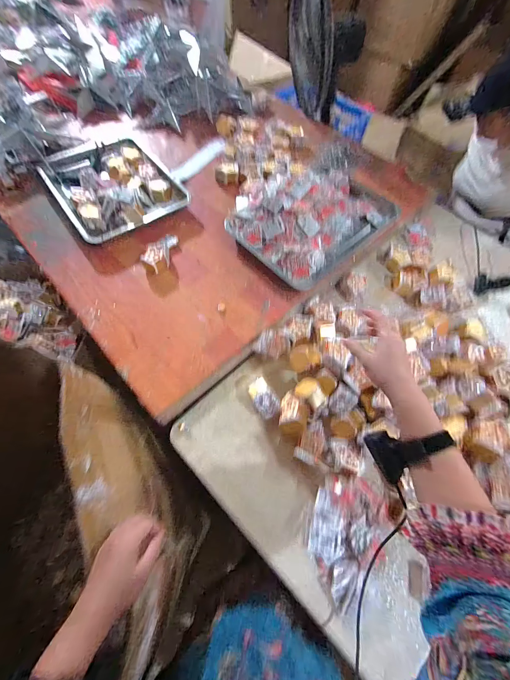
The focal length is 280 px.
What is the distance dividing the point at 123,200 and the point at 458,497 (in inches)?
39.28

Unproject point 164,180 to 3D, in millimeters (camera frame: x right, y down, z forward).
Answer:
(-298, -526, 926)

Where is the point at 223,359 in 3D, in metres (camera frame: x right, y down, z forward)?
(-0.077, 0.046, 0.685)

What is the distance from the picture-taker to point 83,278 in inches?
30.27

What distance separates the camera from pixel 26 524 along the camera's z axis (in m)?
1.004

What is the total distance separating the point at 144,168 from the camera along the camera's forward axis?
3.072 feet

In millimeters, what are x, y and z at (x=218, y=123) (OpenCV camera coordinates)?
(-138, -820, 1068)

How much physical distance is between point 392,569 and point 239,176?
1.119 m

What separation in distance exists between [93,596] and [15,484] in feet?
2.956

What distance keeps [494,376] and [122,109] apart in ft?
5.053

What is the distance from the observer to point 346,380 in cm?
61.3

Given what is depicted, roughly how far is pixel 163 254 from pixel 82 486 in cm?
57.7

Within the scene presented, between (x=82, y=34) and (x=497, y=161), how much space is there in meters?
1.645

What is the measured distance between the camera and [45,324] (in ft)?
2.834

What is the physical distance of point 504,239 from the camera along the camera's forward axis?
3.387ft

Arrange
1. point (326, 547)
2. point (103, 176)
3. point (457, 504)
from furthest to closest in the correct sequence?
1. point (103, 176)
2. point (326, 547)
3. point (457, 504)

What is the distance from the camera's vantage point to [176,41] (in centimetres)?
108.2

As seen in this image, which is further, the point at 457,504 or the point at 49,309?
the point at 49,309

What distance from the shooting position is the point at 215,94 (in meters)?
1.134

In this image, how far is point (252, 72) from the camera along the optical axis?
7.082 ft

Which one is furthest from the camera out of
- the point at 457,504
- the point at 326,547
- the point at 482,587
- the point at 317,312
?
the point at 317,312

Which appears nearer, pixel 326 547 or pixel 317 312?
pixel 326 547

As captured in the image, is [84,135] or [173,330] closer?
[173,330]
